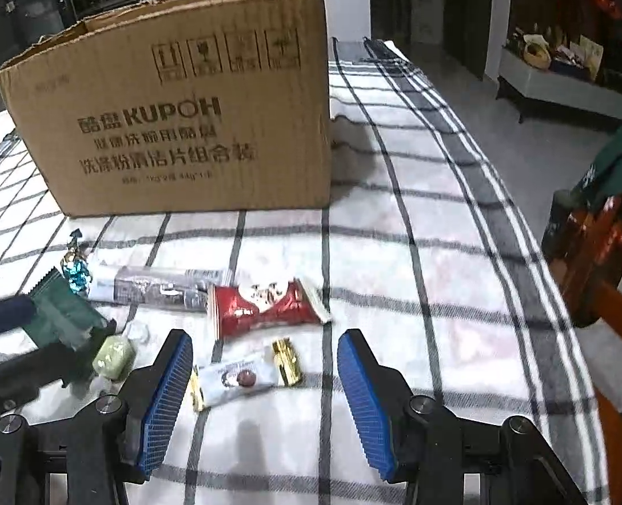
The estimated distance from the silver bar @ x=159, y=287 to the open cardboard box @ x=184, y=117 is 11 centimetres.
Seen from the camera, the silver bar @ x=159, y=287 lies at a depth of 20 centimetres.
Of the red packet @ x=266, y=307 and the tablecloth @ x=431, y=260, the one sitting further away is the tablecloth.
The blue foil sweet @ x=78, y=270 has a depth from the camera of 20 centimetres.
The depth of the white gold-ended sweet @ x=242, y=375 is 17 centimetres.
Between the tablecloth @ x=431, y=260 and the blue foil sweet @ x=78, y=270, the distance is 24 centimetres.
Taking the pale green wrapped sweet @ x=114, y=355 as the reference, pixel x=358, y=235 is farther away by 7 centimetres.
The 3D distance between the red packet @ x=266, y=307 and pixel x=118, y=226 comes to 16 centimetres.
